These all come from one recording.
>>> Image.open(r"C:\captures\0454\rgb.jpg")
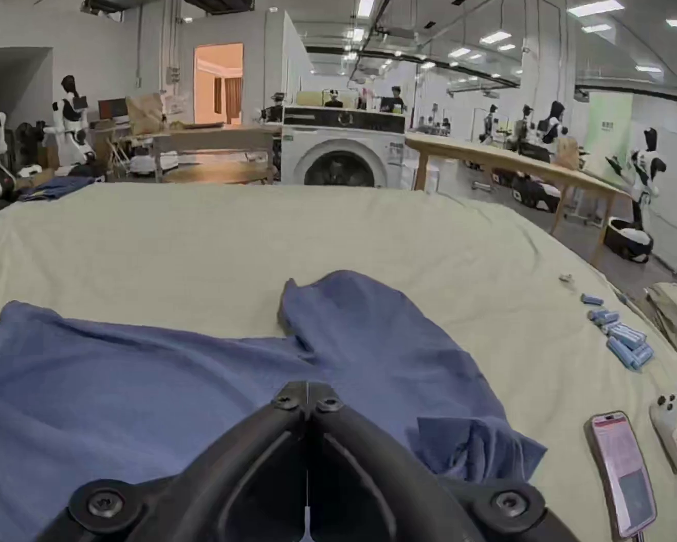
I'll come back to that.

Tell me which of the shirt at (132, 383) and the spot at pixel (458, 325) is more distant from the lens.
the spot at pixel (458, 325)
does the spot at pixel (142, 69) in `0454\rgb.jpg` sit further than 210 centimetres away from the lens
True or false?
True
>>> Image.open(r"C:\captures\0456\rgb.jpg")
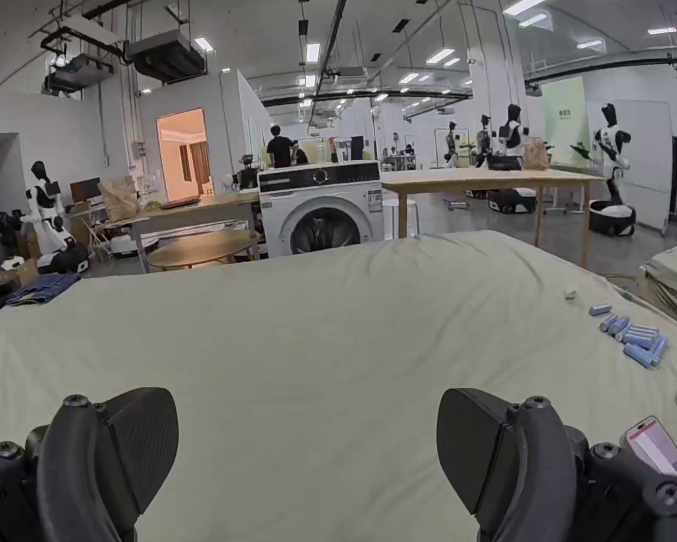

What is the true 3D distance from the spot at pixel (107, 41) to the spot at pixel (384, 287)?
It's about 530.3 centimetres.
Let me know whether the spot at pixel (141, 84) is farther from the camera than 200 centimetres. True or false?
True
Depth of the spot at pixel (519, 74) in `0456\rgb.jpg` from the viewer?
About 464.3 centimetres from the camera.
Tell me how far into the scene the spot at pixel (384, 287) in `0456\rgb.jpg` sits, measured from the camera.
67.4 centimetres.
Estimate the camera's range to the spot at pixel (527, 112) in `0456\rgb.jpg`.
The camera is 493.2 centimetres from the spot at pixel (527, 112) in `0456\rgb.jpg`.
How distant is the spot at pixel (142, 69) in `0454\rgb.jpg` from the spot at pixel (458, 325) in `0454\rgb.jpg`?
About 669.2 centimetres, straight-line.
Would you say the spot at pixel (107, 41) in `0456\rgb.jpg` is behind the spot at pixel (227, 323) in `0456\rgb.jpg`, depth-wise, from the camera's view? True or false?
True
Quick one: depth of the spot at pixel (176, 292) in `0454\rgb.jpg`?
That's 36.9 centimetres.
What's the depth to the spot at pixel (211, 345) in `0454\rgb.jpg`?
Looks like 28.8 centimetres.
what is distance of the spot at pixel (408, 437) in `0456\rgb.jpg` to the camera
Roughly 30.2 centimetres.
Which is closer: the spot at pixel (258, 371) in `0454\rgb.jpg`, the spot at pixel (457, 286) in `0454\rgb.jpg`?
That would be the spot at pixel (258, 371) in `0454\rgb.jpg`.
